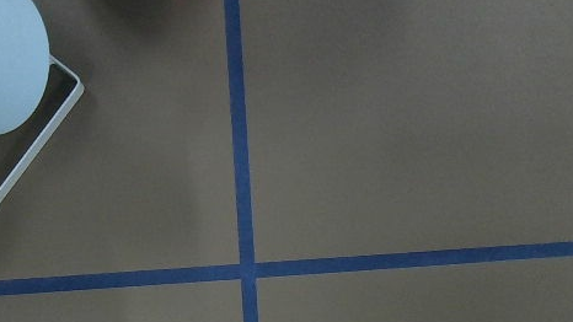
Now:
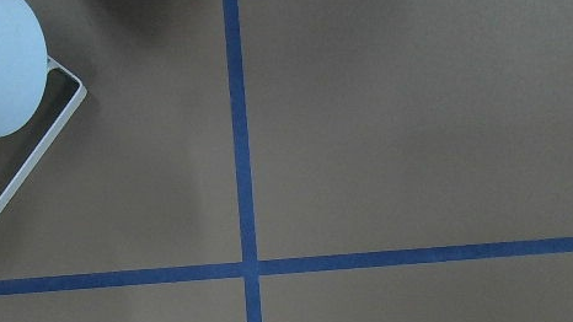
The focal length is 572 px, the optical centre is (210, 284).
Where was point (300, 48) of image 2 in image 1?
[300, 49]
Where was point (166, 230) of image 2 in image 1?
[163, 231]
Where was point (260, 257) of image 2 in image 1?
[257, 259]
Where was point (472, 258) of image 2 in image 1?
[468, 262]
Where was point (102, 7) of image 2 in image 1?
[100, 4]
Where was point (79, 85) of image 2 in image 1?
[77, 82]
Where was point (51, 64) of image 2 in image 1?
[50, 61]
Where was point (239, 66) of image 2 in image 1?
[238, 67]
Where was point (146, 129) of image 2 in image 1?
[144, 128]
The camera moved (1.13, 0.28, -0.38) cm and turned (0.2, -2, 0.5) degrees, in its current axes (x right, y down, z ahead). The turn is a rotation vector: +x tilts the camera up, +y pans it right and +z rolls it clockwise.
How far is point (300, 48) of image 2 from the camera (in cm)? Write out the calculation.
Same point in image 1: (300, 49)
Lens distortion: small
Without the rotation = (300, 49) rotated by (-0.2, 2, -0.5) degrees = (318, 49)
Parallax in x = 318 - 300 = 18 px
Pixels from centre = 318 - 210 = 108 px
Depth = (focal length × move right - pixels from centre × move ahead) / parallax = (572 × 1.13 - 108 × (-0.38)) / 18 = (646.36 - (-41.04)) / 18 = 687.4 / 18 = 38.2 cm
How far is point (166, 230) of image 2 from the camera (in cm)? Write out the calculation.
Same point in image 1: (163, 231)
Lens distortion: small
Without the rotation = (163, 231) rotated by (-0.2, 2, -0.5) degrees = (183, 233)
Parallax in x = 183 - 166 = 17 px
Pixels from centre = 183 - 210 = -27 px
Depth = (focal length × move right - pixels from centre × move ahead) / parallax = (572 × 1.13 - (-27) × (-0.38)) / 17 = (646.36 - 10.26) / 17 = 636.1 / 17 = 37.4 cm
